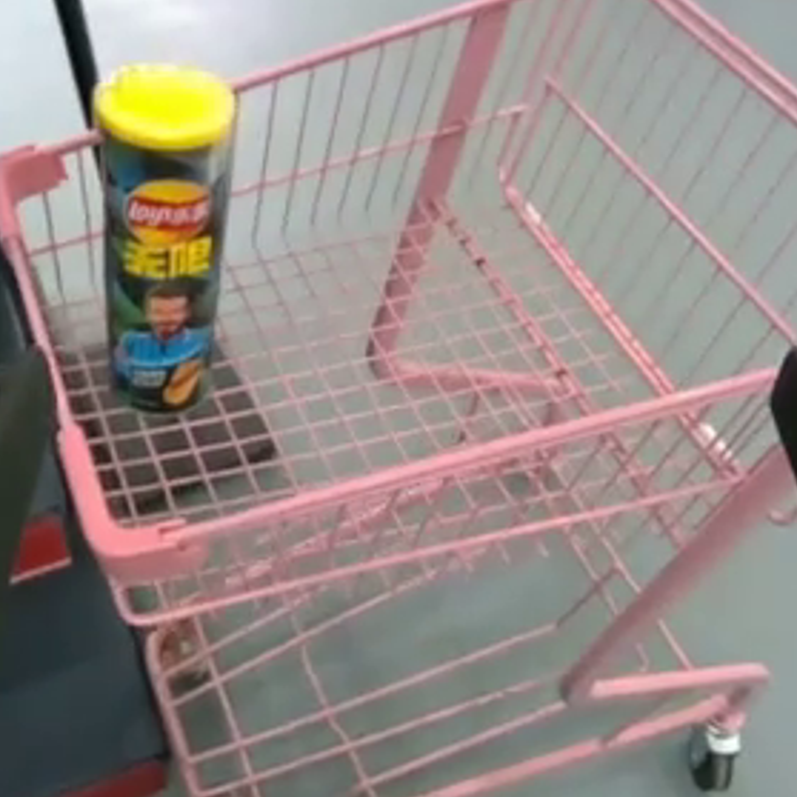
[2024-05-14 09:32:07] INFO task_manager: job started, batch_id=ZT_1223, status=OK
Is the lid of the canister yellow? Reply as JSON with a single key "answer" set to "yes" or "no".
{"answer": "yes"}
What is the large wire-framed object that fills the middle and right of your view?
It is a pink shopping cart with wire mesh shelves.
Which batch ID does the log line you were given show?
The batch ID in the log line is ZT_1223.
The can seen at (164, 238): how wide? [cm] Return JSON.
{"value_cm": 5.8}
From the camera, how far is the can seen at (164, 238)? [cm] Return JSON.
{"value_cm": 49.0}
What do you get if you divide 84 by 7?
Dividing 84 by 7 gives 12.
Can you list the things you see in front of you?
I can see a pink wire cart with a caster wheel, a Lay's chip canister with a yellow lid, a grey floor, and some dark parts with red patches at the left edge.
